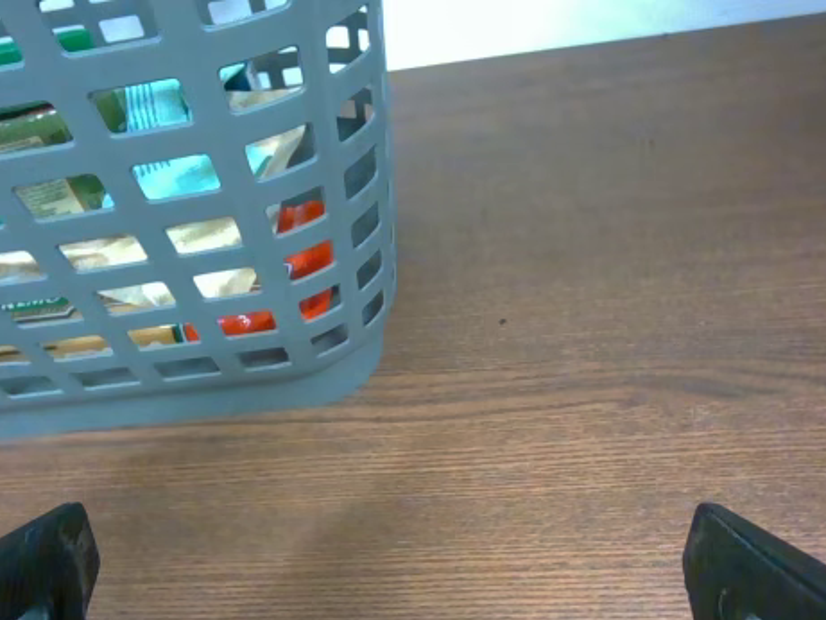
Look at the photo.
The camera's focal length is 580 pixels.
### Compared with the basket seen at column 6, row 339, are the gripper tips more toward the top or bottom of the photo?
The gripper tips are closer to the bottom edge than the basket seen at column 6, row 339.

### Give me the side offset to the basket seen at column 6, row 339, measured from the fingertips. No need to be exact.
It comes to 15 cm to the left.

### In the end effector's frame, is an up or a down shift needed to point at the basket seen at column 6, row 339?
Go down.

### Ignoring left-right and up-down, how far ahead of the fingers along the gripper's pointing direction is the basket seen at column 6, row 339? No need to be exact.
13 cm or so.

